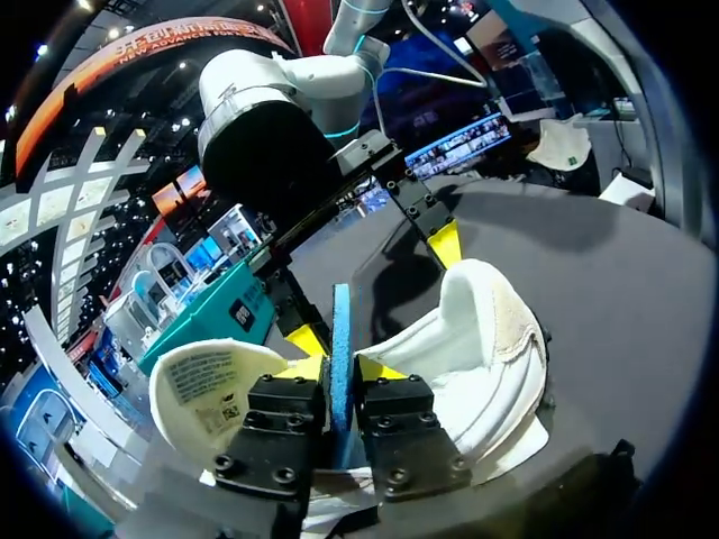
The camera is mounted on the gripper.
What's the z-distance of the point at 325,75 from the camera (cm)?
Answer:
20.8 cm
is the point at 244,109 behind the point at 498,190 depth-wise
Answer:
Nope
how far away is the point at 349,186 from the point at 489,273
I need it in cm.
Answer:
10.3 cm
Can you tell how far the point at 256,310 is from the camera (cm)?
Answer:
47.2 cm
